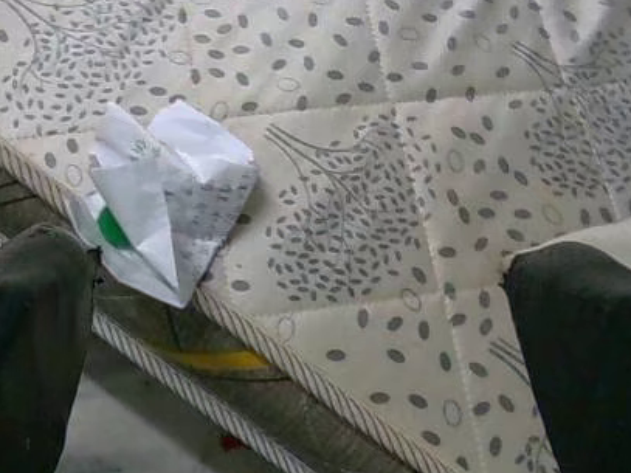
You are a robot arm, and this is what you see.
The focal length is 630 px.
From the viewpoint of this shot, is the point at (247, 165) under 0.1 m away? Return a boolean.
false

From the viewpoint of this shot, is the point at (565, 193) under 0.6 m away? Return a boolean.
true

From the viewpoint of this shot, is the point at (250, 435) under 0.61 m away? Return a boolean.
true

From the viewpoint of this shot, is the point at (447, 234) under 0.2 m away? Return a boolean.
false

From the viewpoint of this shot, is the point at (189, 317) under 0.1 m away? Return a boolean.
false

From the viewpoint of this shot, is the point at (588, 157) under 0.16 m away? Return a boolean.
false

